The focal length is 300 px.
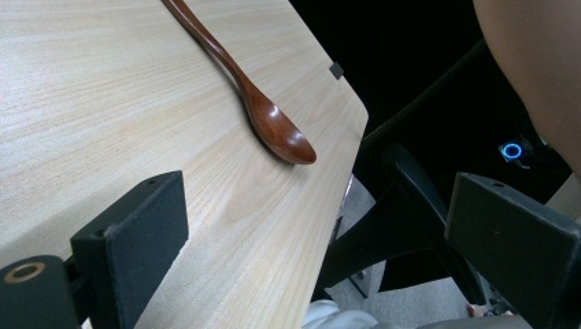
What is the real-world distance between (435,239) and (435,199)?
5.0cm

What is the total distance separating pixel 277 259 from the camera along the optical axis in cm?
16.7

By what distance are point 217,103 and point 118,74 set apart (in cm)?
6.0

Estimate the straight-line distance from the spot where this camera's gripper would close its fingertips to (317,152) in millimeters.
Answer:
153

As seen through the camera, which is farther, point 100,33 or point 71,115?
point 100,33

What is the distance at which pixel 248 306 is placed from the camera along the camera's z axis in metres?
0.140

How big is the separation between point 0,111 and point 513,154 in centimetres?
141.1

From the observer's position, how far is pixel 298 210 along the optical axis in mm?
203

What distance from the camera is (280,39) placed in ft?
1.074

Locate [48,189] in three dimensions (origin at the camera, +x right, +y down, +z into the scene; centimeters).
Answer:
(-8.5, 0.9, 10.3)

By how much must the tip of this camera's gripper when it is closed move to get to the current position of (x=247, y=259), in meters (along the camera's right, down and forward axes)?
(-0.032, 0.041, 0.039)

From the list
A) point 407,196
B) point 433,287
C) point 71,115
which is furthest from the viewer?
point 433,287

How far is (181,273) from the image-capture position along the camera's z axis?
0.124m

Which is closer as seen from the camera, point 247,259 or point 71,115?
point 71,115

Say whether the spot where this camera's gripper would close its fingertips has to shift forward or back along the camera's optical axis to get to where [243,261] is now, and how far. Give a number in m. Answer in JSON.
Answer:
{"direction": "forward", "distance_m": 0.036}

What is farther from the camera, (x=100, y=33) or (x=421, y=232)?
(x=421, y=232)

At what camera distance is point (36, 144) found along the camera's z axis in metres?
0.107

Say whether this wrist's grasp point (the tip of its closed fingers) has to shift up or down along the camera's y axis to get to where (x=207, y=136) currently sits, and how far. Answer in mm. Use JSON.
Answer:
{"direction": "up", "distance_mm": 24}

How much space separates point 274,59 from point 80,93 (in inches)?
7.68

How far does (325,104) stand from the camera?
1.099ft

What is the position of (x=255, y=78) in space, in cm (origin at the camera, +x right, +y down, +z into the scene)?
(-2.9, -7.1, 24.7)

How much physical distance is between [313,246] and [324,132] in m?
0.132

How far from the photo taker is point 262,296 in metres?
0.148

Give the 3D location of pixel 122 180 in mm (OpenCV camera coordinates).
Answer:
(-70, 6, 124)

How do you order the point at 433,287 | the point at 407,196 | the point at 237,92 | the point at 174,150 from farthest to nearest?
the point at 433,287 > the point at 407,196 > the point at 237,92 > the point at 174,150

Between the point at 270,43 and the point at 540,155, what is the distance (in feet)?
4.077

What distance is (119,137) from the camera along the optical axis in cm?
13.2
